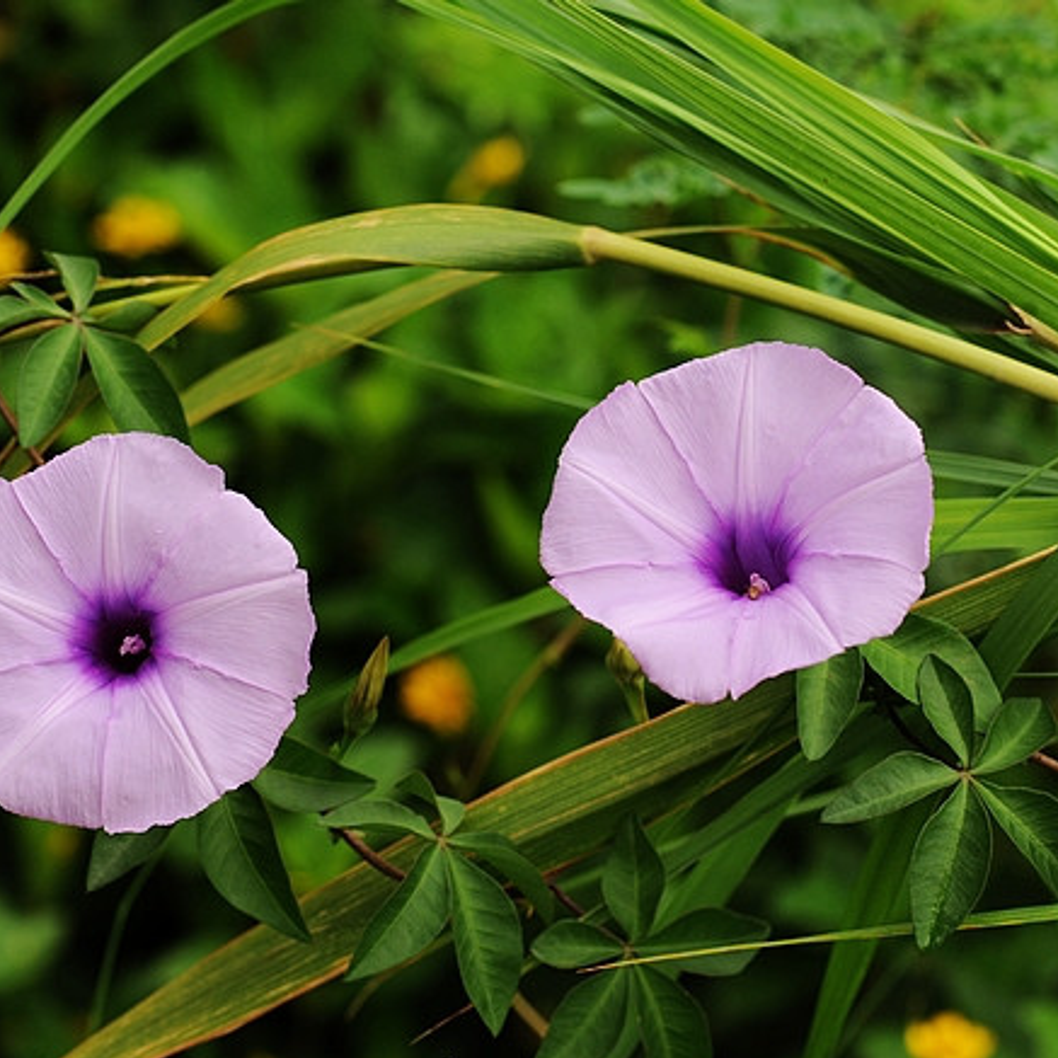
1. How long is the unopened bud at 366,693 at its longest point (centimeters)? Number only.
2.1
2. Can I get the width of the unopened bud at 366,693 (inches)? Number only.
0.2
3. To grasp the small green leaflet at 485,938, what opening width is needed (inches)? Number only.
0.5
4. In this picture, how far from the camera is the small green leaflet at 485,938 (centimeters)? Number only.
50.5
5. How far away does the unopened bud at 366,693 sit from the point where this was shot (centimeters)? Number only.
52.6
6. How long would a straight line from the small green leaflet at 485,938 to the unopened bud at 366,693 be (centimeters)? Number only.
5.4
